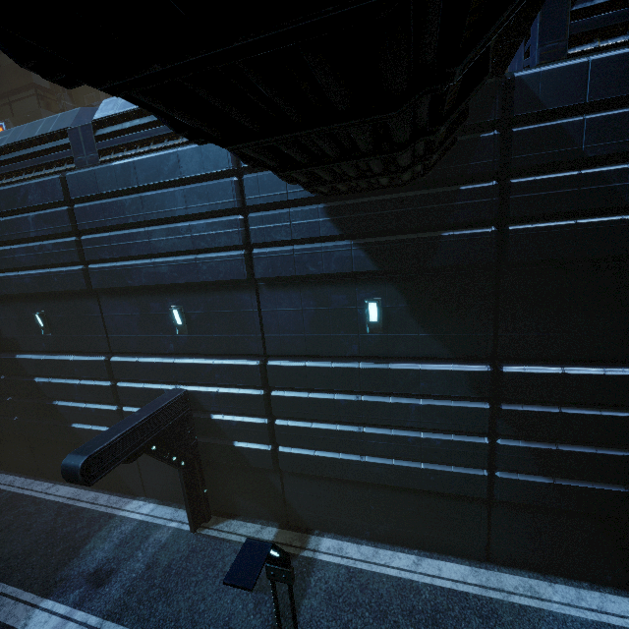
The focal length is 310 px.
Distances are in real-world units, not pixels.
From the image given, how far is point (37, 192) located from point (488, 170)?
42.7 ft

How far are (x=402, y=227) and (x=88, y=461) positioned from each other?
29.0ft

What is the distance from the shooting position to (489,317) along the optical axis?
7.29 m

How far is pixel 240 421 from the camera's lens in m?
9.84

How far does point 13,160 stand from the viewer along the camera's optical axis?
10.9 m

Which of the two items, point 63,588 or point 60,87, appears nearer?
point 63,588

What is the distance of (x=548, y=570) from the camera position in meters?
8.27

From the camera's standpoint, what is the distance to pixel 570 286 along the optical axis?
6688 millimetres

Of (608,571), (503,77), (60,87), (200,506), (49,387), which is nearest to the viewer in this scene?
(503,77)

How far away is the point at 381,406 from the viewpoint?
834 cm

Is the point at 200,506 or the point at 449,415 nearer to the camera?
the point at 449,415

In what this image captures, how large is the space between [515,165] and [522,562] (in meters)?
9.99

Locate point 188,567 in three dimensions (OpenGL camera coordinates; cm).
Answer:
(-380, -761, -945)

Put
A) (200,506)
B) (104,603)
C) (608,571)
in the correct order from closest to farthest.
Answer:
(608,571)
(104,603)
(200,506)

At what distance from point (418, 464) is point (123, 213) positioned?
11031mm

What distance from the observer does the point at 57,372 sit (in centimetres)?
1185

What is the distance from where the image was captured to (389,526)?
9.38 meters

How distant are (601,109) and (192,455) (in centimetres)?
1336

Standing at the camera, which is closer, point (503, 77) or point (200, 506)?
point (503, 77)

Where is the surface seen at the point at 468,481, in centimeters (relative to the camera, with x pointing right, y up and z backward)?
(397, -430, -812)

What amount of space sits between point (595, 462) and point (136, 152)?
563 inches

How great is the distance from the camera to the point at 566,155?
604 cm

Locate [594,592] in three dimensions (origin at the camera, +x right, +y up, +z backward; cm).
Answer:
(699, -695, -787)
